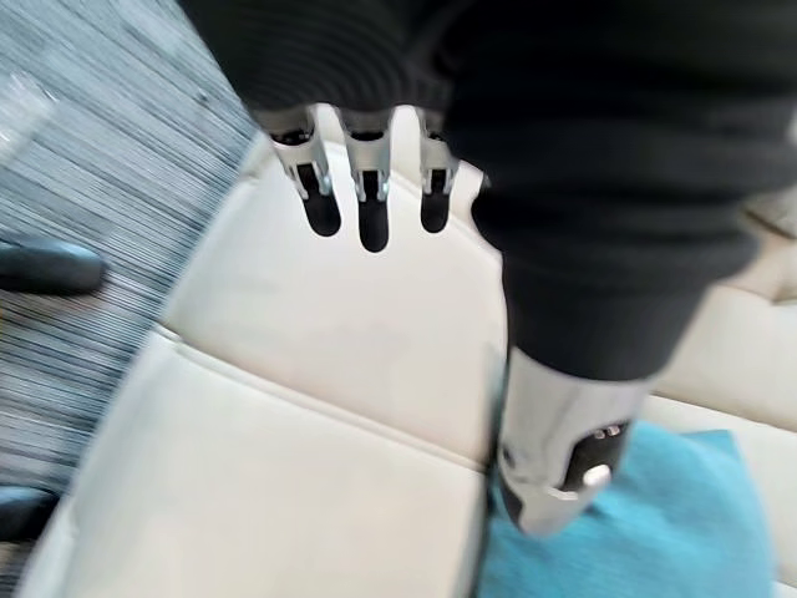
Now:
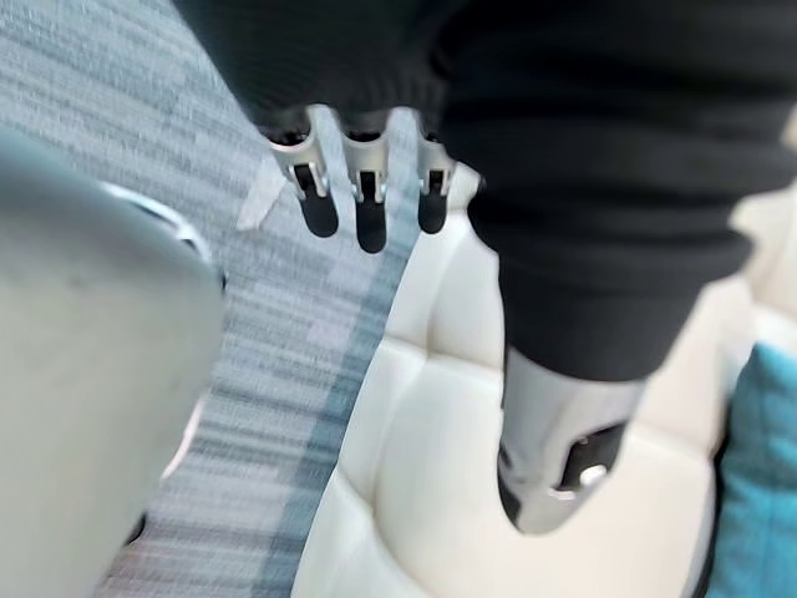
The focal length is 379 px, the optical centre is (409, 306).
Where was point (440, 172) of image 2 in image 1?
on the gripper
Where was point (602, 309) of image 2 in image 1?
on the gripper
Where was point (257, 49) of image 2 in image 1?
on the gripper
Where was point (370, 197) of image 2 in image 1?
on the gripper
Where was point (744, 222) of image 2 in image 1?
hidden
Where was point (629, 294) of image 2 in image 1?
on the gripper
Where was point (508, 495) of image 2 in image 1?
on the gripper
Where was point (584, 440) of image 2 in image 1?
on the gripper
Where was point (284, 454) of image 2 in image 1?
[8, 470]
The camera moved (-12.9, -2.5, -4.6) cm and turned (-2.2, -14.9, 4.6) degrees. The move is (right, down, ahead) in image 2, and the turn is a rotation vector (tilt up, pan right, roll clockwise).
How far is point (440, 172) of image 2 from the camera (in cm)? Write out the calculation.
Same point in image 1: it moves with the camera, so can't triangulate
Depth ~ 15.9 cm
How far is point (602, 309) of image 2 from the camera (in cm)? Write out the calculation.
Same point in image 1: it moves with the camera, so can't triangulate
Depth ~ 6.2 cm
